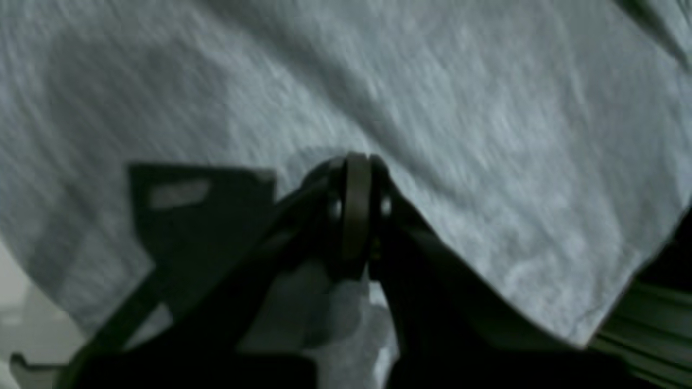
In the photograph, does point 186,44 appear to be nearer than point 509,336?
No

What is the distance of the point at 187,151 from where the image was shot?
105mm

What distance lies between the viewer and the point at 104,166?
0.097 metres

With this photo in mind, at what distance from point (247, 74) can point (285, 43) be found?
18 millimetres

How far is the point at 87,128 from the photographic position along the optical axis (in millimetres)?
94

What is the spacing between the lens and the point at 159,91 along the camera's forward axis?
9.9 cm

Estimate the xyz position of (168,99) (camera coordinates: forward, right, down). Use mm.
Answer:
(100, -63, -34)

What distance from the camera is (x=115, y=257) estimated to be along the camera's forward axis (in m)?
0.103

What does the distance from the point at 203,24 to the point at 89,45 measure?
0.035 m

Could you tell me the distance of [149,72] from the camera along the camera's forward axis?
3.84 inches

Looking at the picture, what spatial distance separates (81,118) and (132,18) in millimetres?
36

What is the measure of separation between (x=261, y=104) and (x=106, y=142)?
52mm

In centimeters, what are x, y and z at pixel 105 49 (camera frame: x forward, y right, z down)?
(9.3, -7.9, -4.8)

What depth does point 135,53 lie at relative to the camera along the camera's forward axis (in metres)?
0.095

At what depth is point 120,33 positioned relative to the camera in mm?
93

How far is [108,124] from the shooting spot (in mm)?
96

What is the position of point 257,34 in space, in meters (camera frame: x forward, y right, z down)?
(0.105, -0.034, -0.058)

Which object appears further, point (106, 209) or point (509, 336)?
point (106, 209)

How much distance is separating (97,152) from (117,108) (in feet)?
0.052

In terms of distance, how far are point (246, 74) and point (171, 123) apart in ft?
0.102

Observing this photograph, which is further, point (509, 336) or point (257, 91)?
point (257, 91)
